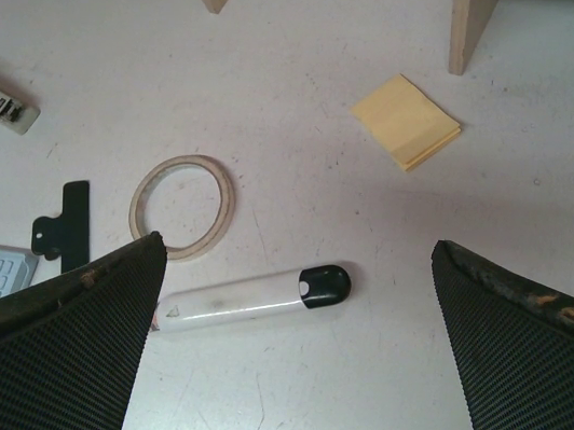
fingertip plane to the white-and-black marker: 5.5 centimetres
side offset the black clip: left 21.3 centimetres
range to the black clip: 37.5 centimetres
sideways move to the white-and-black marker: left 3.6 centimetres
